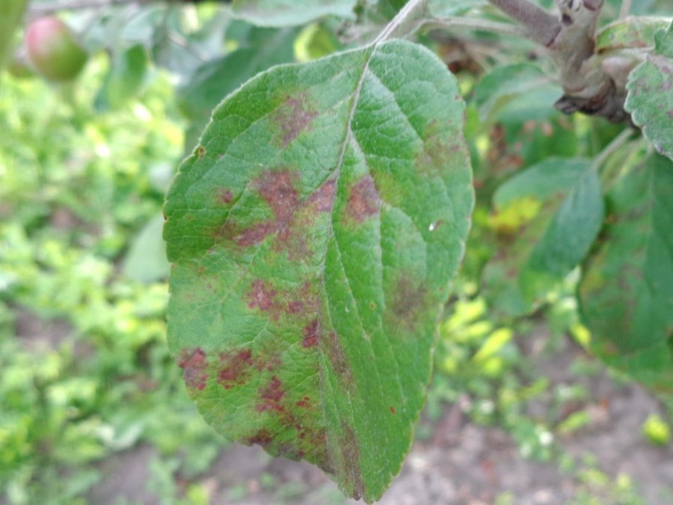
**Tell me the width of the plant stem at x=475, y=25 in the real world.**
I'd put it at 0.2 cm.

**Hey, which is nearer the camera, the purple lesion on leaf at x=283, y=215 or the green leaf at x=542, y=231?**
It's the purple lesion on leaf.

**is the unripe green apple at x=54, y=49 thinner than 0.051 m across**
Yes.

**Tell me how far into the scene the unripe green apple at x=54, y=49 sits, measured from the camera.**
36.7 cm from the camera.

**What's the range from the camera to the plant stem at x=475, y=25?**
I'd say 20.6 cm.

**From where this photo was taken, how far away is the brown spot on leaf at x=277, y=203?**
Looks like 18.1 cm.

